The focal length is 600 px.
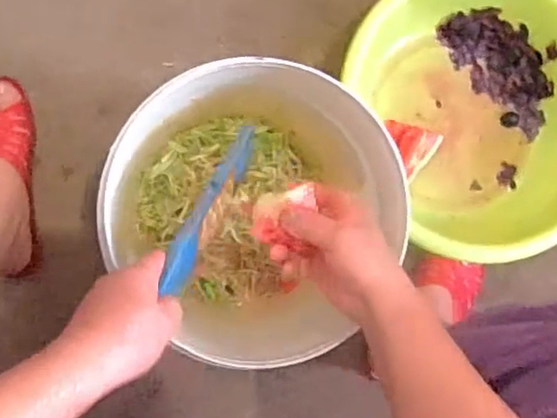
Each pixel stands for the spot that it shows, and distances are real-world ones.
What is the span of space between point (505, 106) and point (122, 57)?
1.660ft

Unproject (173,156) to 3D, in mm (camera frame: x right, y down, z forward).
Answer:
(-124, -61, 702)

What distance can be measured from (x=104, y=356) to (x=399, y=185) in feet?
0.955

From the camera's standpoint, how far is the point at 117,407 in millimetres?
694

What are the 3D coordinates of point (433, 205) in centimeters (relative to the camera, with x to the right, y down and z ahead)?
(20.8, -0.4, 81.6)

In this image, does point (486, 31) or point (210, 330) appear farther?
point (486, 31)

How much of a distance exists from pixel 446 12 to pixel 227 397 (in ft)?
1.827

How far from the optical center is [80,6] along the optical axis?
744 mm

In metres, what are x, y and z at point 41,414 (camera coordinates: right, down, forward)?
(-0.128, 0.111, 0.320)

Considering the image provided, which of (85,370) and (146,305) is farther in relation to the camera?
(146,305)

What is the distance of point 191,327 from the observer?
2.152 feet

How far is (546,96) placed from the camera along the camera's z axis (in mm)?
798

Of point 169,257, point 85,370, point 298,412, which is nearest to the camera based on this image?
point 85,370

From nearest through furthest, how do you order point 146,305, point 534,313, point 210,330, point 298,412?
point 146,305, point 534,313, point 210,330, point 298,412

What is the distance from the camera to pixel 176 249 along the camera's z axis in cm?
44.5

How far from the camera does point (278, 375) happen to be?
0.752 m

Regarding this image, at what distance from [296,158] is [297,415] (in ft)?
1.038

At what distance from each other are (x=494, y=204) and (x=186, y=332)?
0.437 metres

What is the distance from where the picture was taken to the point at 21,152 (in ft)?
2.166

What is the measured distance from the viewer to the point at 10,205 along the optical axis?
599 mm

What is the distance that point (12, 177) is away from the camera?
61.0 centimetres

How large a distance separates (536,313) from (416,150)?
263 mm
